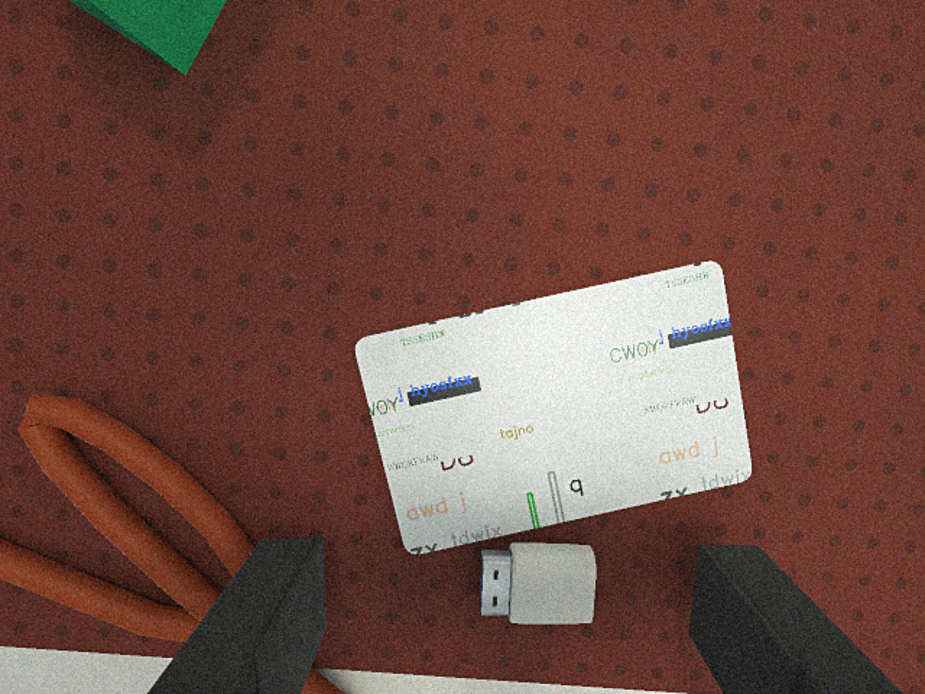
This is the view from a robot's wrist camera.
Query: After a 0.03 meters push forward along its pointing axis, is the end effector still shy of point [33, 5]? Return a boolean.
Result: False
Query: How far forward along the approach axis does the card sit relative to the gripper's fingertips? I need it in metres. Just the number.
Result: 0.011
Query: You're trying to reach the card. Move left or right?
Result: right
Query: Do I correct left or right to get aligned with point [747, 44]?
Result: right
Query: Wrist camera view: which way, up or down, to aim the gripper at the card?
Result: up
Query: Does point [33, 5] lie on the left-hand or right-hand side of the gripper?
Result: left
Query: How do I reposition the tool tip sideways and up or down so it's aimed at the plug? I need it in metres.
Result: 0.007 to the right / 0.001 up
